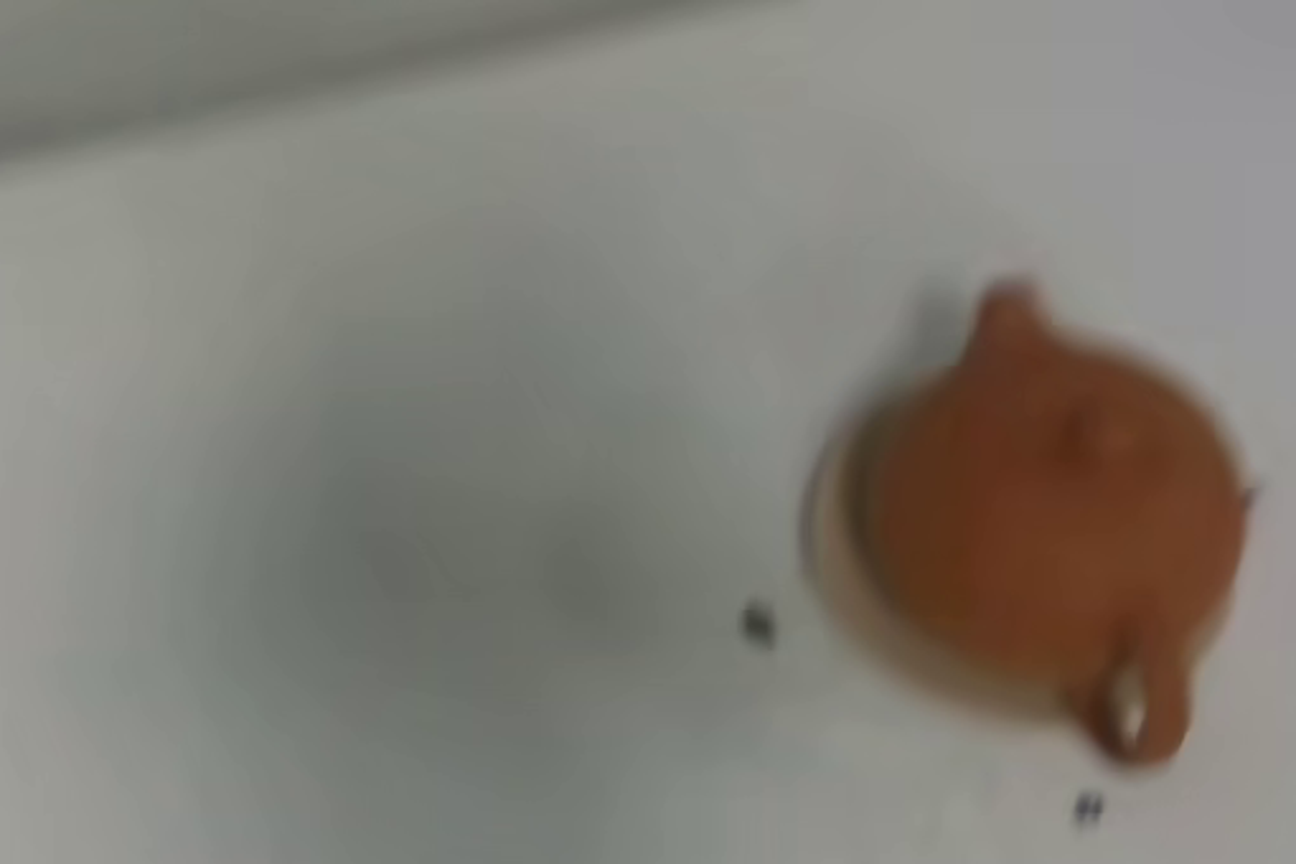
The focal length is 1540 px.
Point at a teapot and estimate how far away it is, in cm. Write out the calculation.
Location: (1053, 509)
Edge pixels: (893, 405), (1219, 622)
Apparent size = √((1219 - 893)² + (622 - 405)²) = 392 px
Actual size ≈ 9.3 cm
Depth = focal length × actual size / apparent size = 1540 × 9.3 / 392 = 36.5 cm
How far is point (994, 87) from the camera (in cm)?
45.9
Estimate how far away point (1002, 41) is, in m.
0.46
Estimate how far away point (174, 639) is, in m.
0.42
